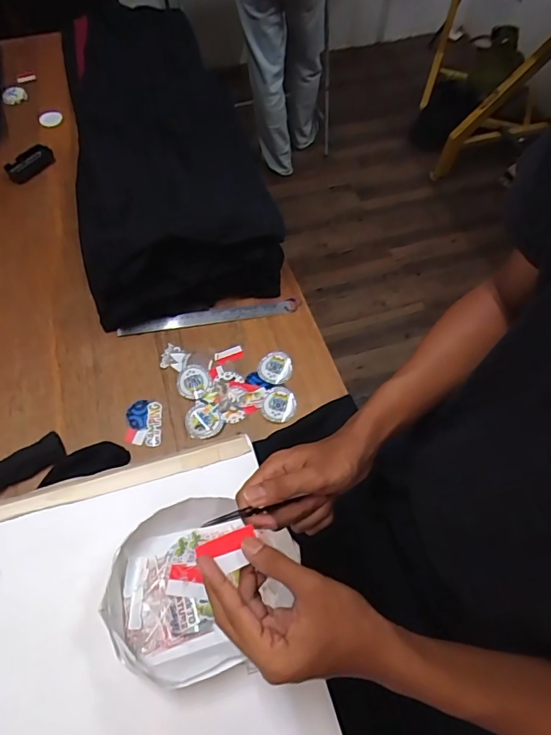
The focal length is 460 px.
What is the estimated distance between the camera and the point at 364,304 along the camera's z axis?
1.875 metres

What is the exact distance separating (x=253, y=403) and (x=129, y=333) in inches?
10.57

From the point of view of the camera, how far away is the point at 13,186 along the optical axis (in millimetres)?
1013

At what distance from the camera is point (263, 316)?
0.877m

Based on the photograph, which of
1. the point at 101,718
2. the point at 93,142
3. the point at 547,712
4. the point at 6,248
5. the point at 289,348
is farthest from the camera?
the point at 93,142

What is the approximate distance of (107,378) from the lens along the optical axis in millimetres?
800

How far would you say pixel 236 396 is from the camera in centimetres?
79.2

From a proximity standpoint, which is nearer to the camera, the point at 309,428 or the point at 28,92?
the point at 309,428

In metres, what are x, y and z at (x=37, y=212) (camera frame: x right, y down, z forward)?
(-0.508, -0.330, 0.974)

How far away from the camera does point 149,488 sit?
1.808 feet

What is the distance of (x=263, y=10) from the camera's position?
1.630m

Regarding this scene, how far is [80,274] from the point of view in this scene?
0.902 meters

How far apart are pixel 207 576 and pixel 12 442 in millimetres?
538

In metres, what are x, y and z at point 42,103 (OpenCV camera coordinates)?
(-0.595, -0.675, 1.170)

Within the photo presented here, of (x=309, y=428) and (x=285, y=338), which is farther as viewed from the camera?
(x=285, y=338)

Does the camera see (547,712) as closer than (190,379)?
Yes

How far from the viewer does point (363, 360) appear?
5.762 feet

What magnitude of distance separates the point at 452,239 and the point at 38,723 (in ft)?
7.163

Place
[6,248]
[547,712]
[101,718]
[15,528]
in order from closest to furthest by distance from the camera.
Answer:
[547,712]
[101,718]
[15,528]
[6,248]

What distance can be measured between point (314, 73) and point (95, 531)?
2.151m

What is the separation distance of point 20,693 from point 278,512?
1.048 ft

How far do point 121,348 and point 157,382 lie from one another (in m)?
0.101

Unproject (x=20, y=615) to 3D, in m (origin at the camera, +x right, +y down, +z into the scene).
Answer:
(-0.268, 0.261, 0.481)
